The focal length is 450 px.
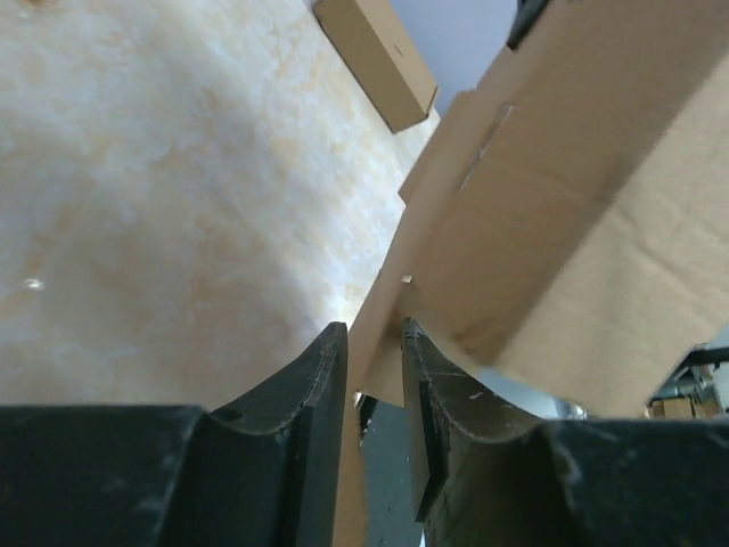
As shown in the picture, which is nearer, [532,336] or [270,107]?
[532,336]

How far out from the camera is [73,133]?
268 mm

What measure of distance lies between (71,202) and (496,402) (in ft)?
0.895

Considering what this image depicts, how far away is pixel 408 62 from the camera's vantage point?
1.854 ft

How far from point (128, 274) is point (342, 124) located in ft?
1.015

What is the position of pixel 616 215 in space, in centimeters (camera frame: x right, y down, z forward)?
(7.4, -1.7, 13.2)

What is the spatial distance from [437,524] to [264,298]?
0.299 meters

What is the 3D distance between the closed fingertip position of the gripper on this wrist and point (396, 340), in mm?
19

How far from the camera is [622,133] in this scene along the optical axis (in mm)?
129

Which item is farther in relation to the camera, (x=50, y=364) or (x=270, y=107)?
(x=270, y=107)

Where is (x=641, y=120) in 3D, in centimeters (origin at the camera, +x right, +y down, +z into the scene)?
(7.8, -4.4, 12.6)

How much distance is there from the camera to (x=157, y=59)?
0.330 meters

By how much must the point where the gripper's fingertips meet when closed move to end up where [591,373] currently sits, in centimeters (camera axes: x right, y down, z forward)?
(7.6, 1.5, 0.4)

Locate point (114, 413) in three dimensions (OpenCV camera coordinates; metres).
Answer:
(-0.020, 0.011, 0.034)

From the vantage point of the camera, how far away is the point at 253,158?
15.04 inches

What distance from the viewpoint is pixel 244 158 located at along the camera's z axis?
1.225 ft

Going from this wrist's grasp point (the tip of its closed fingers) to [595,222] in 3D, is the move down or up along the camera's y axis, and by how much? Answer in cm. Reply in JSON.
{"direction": "up", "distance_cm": 3.5}

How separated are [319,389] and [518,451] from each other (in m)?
0.057

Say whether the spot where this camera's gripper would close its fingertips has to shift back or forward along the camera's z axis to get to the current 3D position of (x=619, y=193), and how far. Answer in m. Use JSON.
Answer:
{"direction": "back", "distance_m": 0.020}

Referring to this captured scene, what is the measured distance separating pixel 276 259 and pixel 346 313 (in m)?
0.093

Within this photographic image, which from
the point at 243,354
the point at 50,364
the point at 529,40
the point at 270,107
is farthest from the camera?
the point at 270,107

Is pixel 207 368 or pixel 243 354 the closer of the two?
pixel 207 368

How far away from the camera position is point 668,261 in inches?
5.61

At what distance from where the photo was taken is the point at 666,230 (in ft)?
0.449

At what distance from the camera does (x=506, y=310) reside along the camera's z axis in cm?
14.6

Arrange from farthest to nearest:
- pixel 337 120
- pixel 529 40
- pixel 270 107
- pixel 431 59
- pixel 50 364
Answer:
pixel 431 59 → pixel 337 120 → pixel 270 107 → pixel 50 364 → pixel 529 40

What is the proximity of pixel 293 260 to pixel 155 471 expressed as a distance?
363mm
